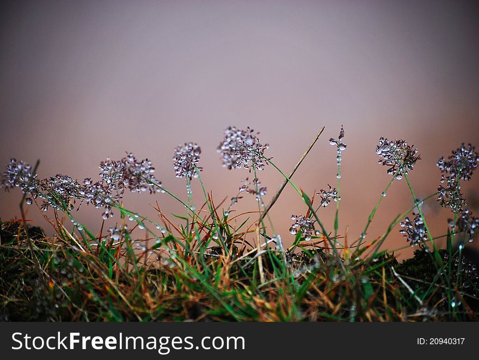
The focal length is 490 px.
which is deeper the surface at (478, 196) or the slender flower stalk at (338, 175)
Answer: the surface at (478, 196)
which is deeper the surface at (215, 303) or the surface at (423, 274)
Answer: the surface at (423, 274)
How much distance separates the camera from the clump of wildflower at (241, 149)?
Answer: 23.6 cm
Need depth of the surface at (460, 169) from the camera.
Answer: 22.5 cm
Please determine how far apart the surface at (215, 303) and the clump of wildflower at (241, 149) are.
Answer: 7.7 cm
